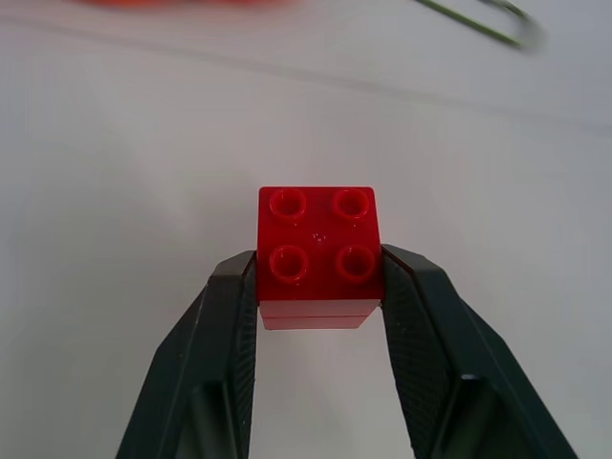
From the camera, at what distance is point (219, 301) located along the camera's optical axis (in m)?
0.070

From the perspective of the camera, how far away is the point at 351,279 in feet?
0.288

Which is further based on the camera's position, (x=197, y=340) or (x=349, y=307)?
(x=349, y=307)

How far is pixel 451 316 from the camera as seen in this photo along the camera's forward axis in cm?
6.5

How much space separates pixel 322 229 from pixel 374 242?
13 millimetres

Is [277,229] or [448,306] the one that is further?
[277,229]

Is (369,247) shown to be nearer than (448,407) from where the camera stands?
No

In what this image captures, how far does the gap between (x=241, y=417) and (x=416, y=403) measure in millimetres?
32

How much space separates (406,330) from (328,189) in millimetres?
40

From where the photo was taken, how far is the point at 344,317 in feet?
0.349

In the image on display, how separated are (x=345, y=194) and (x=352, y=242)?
0.49 inches

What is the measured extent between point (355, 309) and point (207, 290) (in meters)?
0.041

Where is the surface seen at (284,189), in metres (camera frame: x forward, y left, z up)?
(0.095, 0.004, 0.010)

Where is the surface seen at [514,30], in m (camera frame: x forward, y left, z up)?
(0.273, -0.156, 0.145)

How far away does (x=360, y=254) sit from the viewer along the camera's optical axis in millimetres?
91

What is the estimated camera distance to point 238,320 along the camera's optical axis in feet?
0.220

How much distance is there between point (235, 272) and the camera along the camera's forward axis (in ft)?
0.258

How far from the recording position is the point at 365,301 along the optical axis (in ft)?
0.294

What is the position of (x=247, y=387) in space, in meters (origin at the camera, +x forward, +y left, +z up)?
(0.072, 0.010, -0.030)

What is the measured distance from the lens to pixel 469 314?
0.215 feet
